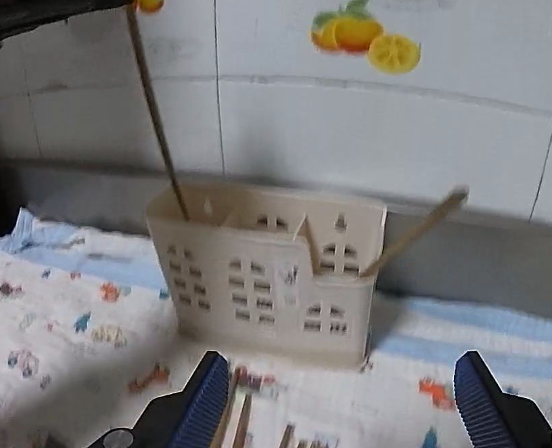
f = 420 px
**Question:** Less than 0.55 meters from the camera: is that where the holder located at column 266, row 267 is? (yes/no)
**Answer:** yes

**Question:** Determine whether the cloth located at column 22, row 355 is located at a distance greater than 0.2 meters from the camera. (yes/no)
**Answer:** yes

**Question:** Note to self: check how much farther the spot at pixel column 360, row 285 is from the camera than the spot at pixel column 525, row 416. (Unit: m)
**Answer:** The additional distance from the camera to the spot at pixel column 360, row 285, beyond the spot at pixel column 525, row 416, is 0.227 meters.

